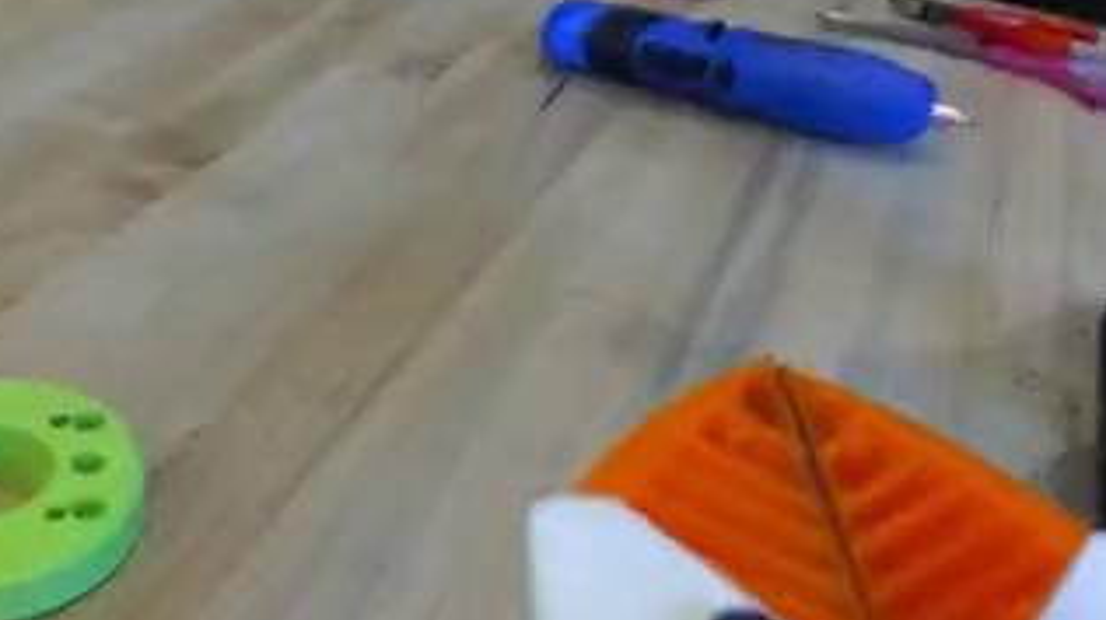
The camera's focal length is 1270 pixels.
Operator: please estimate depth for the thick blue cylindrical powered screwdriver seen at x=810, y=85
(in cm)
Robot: ~64 cm
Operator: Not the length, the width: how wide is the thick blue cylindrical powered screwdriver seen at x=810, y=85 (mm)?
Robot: ~42 mm
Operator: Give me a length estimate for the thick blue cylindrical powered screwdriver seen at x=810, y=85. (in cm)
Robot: ~23 cm
